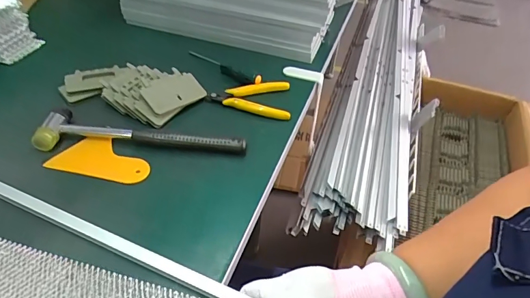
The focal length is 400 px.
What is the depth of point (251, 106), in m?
0.548
